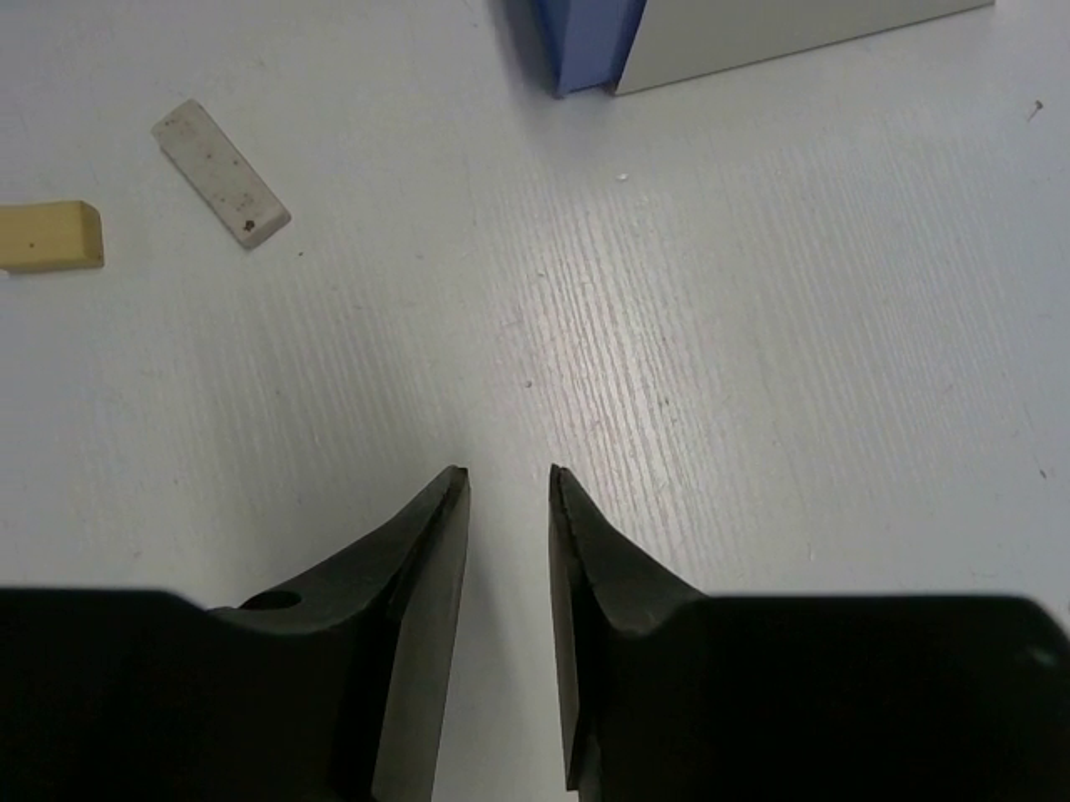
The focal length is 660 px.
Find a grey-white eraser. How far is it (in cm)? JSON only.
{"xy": [194, 142], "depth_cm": 24.1}
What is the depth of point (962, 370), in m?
0.264
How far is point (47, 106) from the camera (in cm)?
24.8
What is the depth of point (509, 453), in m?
0.252
